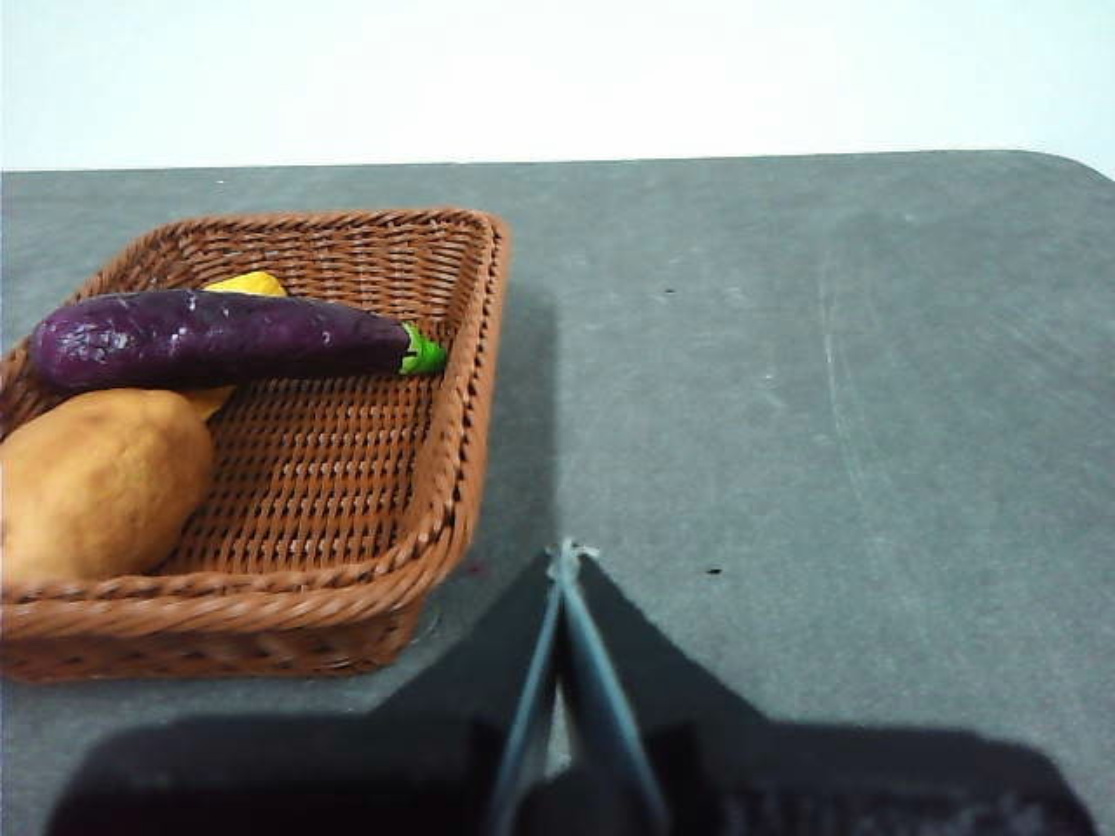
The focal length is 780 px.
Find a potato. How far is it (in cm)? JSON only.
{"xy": [107, 474], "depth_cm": 24.6}
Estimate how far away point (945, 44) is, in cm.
64.6
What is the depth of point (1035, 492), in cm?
32.2
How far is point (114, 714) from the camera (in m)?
0.245
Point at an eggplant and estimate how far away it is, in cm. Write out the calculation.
Position in the image: (148, 338)
Opposite edges: (30, 343), (416, 330)
Span in the image = √((416 − 30)² + (343 − 330)²) = 386 px
True span ≈ 14.9 cm
Distance = focal length × true span ÷ span in the image = 780 × 14.9 ÷ 386 = 30.1 cm
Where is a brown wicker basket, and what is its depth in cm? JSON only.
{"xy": [342, 505], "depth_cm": 30.8}
